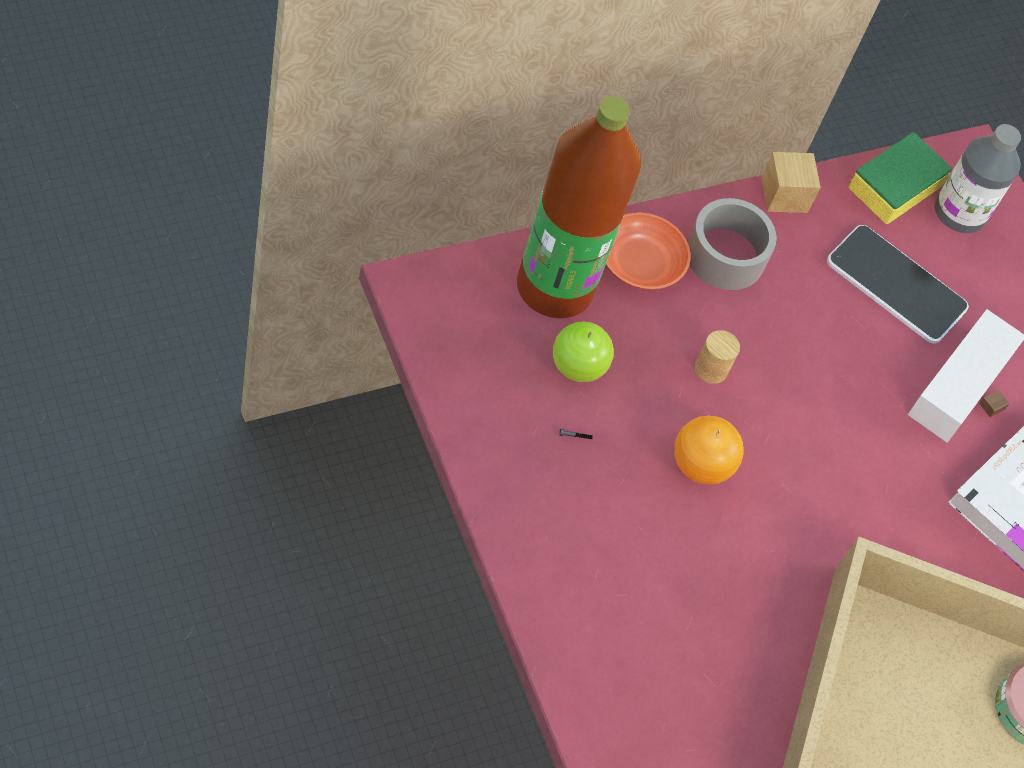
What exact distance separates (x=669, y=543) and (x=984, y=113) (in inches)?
69.14

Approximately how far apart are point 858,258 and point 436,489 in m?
0.902

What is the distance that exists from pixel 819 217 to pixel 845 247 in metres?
0.052

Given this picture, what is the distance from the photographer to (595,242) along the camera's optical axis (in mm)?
1979

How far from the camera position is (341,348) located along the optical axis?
2798 mm

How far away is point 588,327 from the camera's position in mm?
2028

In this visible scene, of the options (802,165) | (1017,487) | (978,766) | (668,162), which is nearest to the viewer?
(978,766)

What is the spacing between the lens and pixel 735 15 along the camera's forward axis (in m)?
2.436

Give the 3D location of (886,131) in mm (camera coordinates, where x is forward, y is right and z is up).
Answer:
(3393, 664, 448)

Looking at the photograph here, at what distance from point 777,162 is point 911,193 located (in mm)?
165

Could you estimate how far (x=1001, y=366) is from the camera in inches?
83.16

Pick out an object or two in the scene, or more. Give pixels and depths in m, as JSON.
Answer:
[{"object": "cylinder", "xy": [717, 356], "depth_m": 2.046}]

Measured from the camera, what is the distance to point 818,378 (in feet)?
6.939

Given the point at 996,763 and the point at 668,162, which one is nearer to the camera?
the point at 996,763

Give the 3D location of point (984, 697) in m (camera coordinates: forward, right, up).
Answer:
(1.944, 0.480, -0.319)

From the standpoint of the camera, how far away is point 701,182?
277.2 centimetres

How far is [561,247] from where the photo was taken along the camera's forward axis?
1.989m

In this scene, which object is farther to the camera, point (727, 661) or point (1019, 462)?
point (1019, 462)
